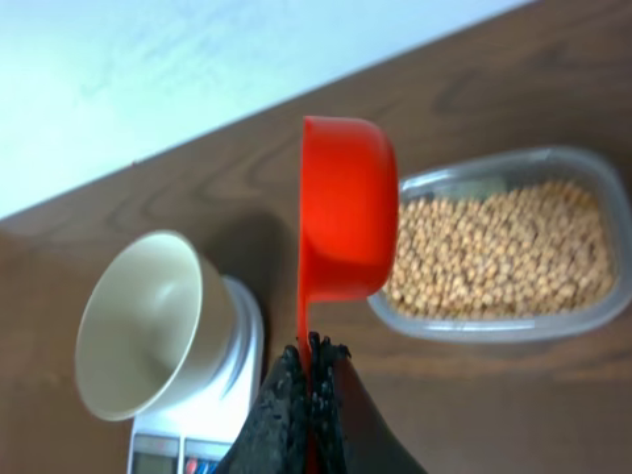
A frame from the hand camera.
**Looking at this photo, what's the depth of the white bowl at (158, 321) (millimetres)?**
approx. 452 mm

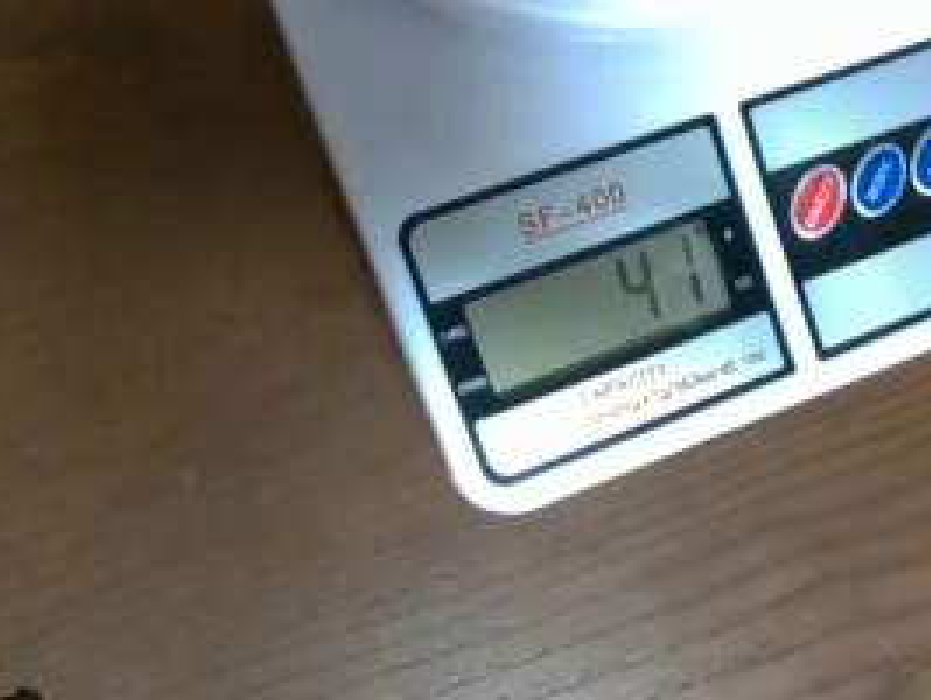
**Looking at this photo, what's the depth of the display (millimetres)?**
approx. 226 mm

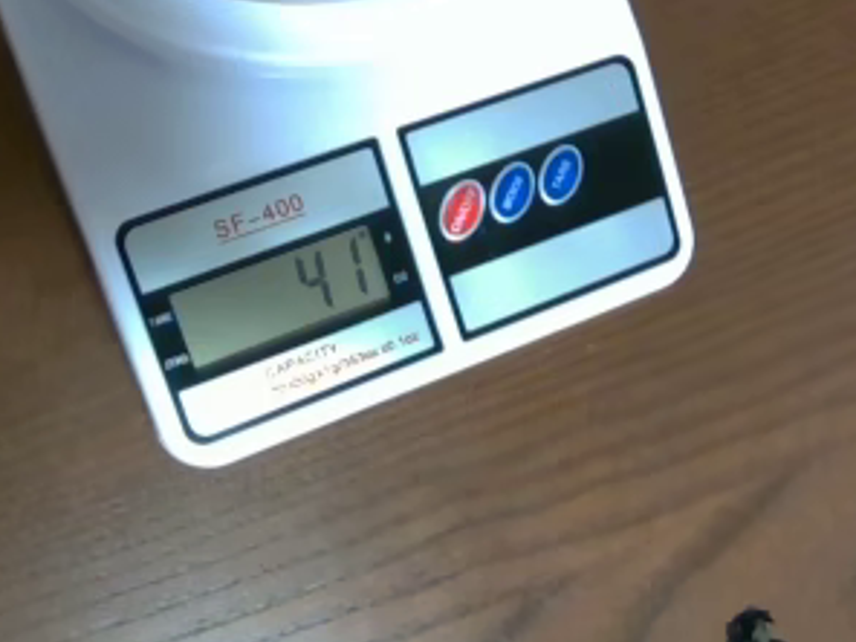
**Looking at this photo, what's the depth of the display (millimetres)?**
approx. 226 mm

